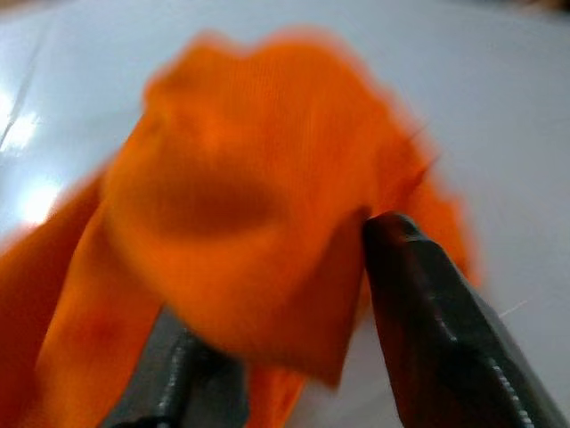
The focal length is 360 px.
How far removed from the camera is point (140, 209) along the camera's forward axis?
7.1 centimetres

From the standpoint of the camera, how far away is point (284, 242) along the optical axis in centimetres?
6.9

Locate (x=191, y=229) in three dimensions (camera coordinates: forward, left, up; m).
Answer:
(0.069, 0.017, -0.004)

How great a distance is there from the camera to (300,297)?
0.220 ft

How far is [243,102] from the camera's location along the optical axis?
3.65 inches

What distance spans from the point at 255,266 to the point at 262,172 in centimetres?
2.0

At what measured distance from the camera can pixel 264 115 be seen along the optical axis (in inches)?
3.55

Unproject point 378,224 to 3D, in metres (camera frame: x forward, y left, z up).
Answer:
(0.082, -0.022, -0.004)

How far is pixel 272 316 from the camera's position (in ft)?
0.21

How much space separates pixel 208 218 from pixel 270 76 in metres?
0.05

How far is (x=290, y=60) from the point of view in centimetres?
10.5

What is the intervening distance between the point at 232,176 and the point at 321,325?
0.109 ft

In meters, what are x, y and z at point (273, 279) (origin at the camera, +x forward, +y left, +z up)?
(0.065, 0.002, -0.013)

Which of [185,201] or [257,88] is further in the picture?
[257,88]

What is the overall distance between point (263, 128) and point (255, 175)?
0.68 inches

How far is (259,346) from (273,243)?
0.02m

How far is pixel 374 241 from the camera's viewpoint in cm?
8.0

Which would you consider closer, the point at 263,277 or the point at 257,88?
the point at 263,277

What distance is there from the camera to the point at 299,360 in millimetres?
65

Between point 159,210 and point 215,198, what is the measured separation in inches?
0.43
